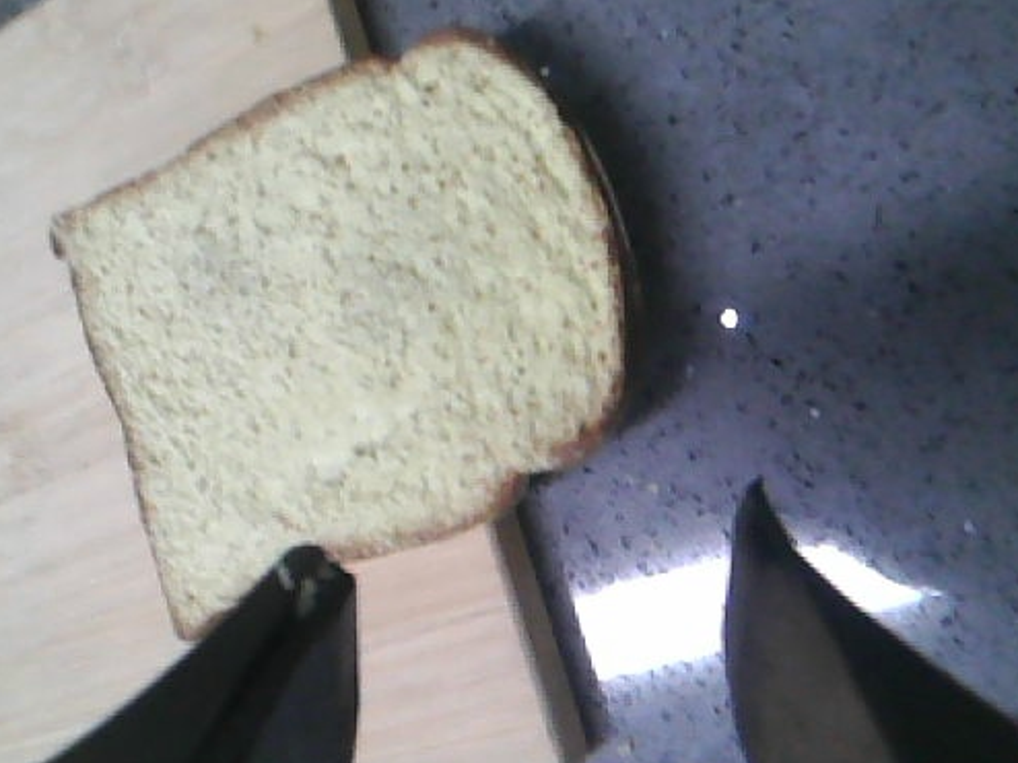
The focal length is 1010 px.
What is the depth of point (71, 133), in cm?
29.6
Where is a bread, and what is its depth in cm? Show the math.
Position in the image: (351, 312)
Endpoints: (266, 101), (438, 534)
Size in pixels = sqrt((438 - 266)**2 + (534 - 101)**2) = 466 px
Actual size ~ 11.1 cm
Distance from the camera = focal length * actual size / size in pixels = 1010 * 11.1 / 466 = 24.1 cm
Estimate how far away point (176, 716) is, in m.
0.076
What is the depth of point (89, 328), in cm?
26.8
